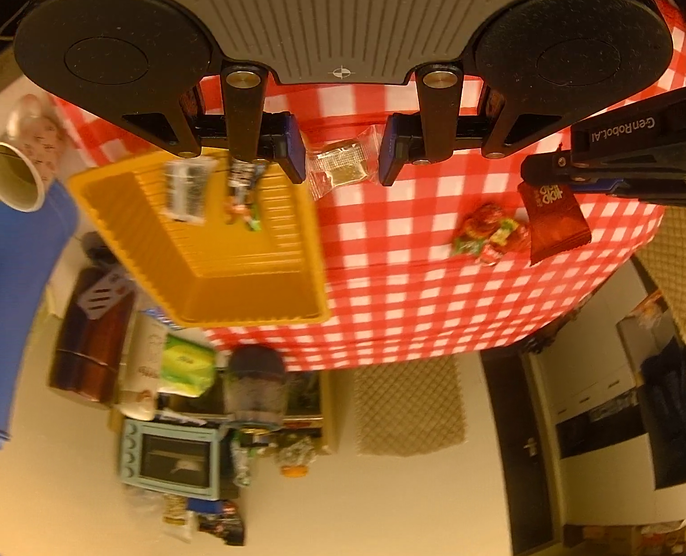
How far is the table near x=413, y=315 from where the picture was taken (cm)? 57.5
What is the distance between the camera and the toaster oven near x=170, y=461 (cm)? 107.9
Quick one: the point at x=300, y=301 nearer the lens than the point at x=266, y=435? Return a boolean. True
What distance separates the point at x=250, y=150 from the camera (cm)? 8.7
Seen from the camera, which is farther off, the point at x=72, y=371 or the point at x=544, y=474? point at x=544, y=474
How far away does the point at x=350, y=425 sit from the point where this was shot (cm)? 140.3
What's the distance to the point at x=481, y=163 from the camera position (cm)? 31.3
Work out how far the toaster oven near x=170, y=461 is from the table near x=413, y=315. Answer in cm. 117.5
